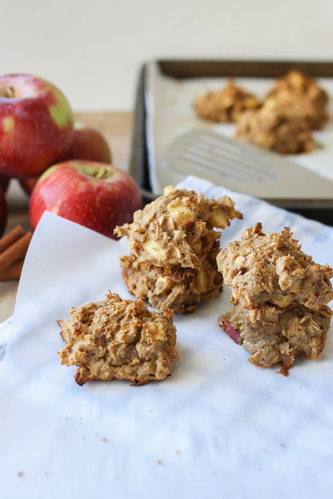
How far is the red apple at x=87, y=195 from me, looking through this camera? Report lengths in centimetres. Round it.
Approximately 54 centimetres.

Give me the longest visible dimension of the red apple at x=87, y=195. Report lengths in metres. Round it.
Approximately 0.08 metres.

